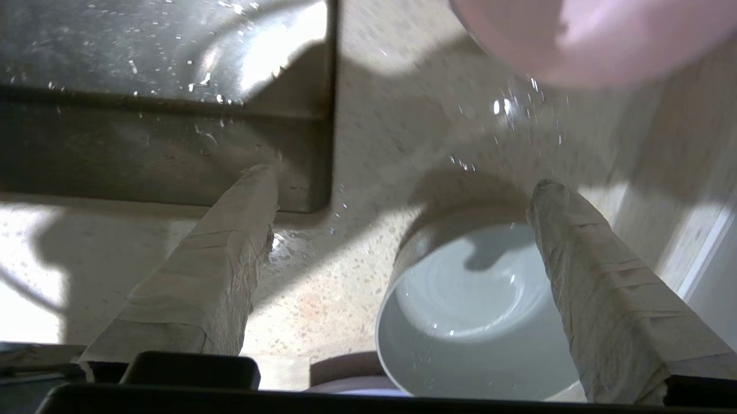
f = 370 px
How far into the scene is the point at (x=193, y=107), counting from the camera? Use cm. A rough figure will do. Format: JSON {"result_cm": 37}
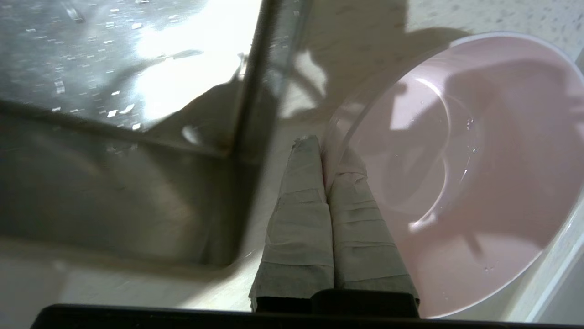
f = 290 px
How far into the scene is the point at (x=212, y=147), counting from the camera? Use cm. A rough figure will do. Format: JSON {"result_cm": 37}
